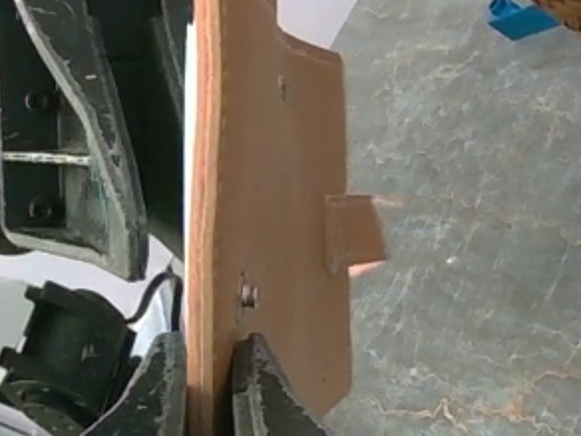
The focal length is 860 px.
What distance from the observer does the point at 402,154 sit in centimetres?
53.3

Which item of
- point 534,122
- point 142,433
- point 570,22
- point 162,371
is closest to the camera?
point 142,433

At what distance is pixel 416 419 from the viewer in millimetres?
394

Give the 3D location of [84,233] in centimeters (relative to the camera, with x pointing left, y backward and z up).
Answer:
(5.2, -21.4, -0.4)

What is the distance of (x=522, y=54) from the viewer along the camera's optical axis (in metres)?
0.469

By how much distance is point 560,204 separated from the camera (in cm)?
37.9

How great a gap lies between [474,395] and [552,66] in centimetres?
17.2

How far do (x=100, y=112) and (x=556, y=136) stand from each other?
0.270 metres

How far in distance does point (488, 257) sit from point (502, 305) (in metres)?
0.032

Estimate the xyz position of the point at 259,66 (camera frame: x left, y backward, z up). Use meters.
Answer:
(0.006, -0.149, 0.026)

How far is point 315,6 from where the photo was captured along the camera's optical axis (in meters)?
0.825

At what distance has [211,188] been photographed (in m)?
0.126

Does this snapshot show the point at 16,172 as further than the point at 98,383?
No

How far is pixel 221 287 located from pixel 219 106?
1.08 inches

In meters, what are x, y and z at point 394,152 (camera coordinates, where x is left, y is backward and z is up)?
(-0.064, -0.547, 0.041)

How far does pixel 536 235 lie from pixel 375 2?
0.374 m

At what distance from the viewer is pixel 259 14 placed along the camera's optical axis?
15.1 cm

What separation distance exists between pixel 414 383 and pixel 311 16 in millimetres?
499

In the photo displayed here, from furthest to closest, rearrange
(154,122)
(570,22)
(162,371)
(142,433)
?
(570,22)
(154,122)
(162,371)
(142,433)

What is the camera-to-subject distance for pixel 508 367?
35.7 centimetres

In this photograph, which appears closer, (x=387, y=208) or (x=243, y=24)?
(x=243, y=24)

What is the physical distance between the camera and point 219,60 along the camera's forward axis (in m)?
0.132
